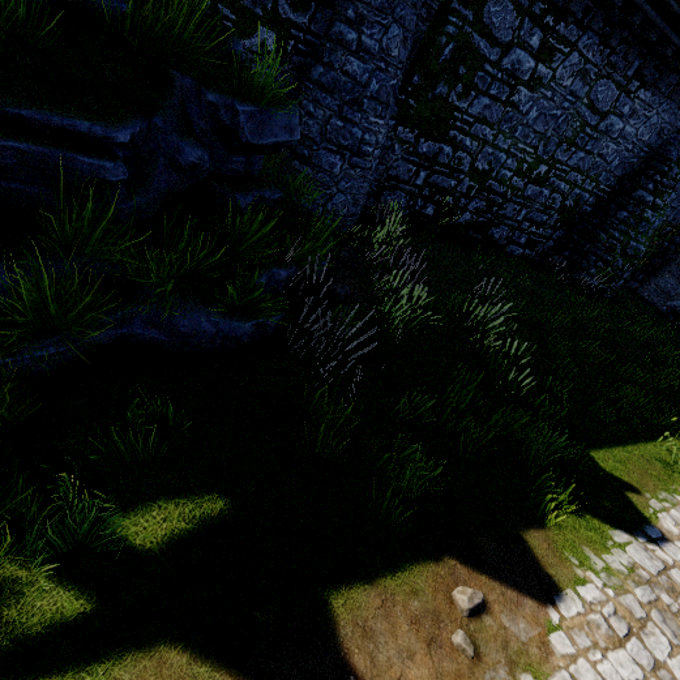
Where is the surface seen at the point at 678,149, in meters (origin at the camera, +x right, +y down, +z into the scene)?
(12.06, -6.91, 15.10)

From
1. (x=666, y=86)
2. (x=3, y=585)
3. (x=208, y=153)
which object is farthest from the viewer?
(x=666, y=86)

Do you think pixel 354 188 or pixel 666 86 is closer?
pixel 354 188

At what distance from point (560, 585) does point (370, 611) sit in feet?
8.65

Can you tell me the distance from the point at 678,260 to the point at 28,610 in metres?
26.1

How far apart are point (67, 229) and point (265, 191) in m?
3.50

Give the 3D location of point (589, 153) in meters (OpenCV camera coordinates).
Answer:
(8.41, -6.41, 14.18)

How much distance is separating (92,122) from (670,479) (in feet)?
35.7

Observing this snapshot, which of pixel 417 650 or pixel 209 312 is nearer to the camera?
pixel 417 650

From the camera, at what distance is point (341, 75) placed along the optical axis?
8.56 meters

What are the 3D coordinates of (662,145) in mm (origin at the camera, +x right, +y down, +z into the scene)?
(11630, -7129, 15239)

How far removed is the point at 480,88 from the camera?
10978 millimetres

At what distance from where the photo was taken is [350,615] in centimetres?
396

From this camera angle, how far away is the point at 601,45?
11381 millimetres

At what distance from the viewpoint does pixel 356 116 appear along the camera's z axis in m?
8.87

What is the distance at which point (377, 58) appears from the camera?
28.0 feet

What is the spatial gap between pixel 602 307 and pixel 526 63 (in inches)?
359

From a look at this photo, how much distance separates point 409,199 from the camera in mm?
12764

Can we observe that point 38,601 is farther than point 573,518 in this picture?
No

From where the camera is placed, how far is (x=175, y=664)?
10.4ft

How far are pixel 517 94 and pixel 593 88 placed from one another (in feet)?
8.99

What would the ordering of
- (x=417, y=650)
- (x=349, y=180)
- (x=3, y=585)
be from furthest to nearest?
(x=349, y=180) → (x=417, y=650) → (x=3, y=585)

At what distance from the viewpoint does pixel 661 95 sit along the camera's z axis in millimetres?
13522
